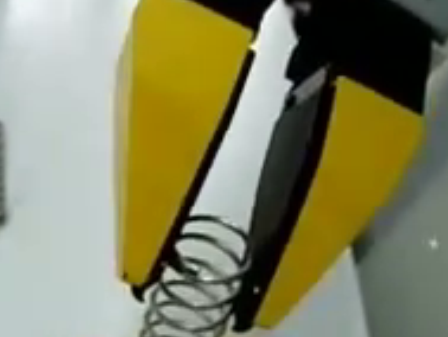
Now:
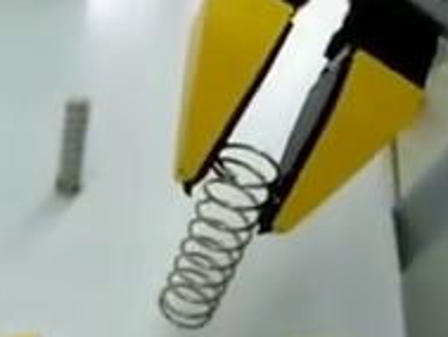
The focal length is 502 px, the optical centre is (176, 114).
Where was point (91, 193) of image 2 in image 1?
[18, 221]
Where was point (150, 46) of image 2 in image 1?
[74, 46]
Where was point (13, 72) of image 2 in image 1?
out of view
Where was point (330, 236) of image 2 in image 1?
hidden
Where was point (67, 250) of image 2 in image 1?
out of view
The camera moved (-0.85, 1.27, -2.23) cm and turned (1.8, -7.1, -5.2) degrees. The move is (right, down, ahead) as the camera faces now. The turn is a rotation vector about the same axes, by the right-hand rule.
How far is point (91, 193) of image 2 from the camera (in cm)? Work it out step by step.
Same point in image 1: (18, 221)
Lens distortion: too large to triangulate
Depth by eye ≈ 28.7 cm
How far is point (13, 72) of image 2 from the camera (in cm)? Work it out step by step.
Same point in image 1: out of view, so can't triangulate
Depth by eye ≈ 42.5 cm
